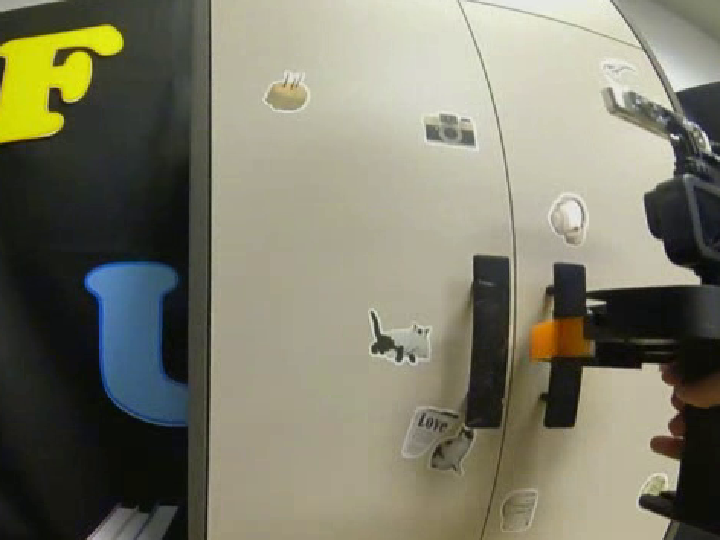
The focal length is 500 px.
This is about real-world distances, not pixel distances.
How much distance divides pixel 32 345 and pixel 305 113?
2.041 ft

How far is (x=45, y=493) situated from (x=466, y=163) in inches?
33.52

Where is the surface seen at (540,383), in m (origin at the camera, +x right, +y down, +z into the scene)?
(0.160, 0.098, 0.391)

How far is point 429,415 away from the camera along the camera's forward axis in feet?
1.242

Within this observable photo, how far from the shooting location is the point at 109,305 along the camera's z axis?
708mm

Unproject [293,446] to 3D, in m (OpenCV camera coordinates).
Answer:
(-0.048, 0.158, 0.362)

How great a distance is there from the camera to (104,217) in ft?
2.368

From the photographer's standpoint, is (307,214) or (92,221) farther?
(92,221)

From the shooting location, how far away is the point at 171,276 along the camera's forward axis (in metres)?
0.728

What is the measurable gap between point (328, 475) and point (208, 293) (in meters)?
0.194

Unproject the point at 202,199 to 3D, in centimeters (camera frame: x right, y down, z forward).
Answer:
(-12.0, -6.7, 37.0)

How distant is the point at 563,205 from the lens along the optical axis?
415 millimetres

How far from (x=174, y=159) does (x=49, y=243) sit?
0.266 metres

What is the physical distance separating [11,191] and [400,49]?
0.687 meters

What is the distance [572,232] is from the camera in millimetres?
412

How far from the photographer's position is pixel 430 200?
399 millimetres

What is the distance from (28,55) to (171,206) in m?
0.499

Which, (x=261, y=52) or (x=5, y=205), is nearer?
(x=261, y=52)

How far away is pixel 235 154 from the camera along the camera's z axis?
38.1 cm

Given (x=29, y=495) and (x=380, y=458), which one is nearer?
(x=380, y=458)

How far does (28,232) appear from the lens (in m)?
0.683
